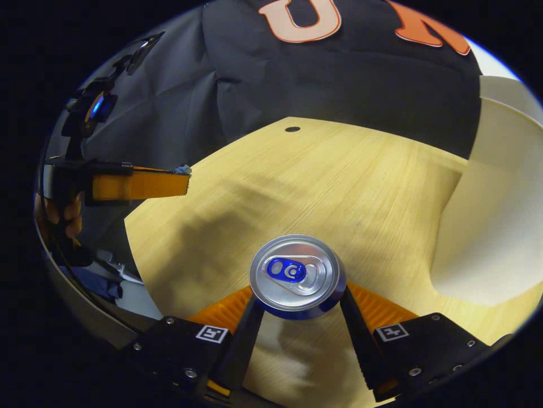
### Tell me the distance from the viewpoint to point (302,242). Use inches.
roughly 4.6in

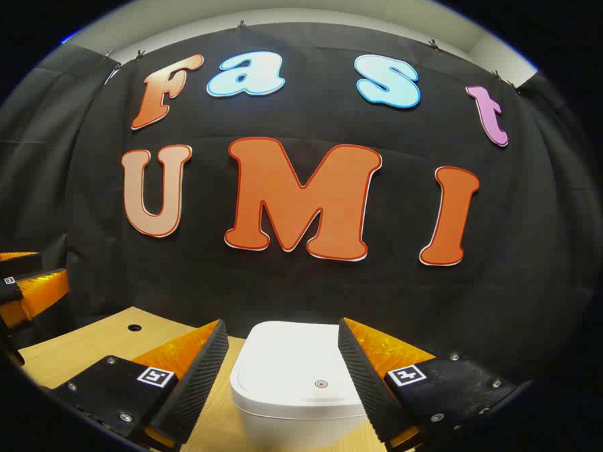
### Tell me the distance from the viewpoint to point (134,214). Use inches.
roughly 20.8in

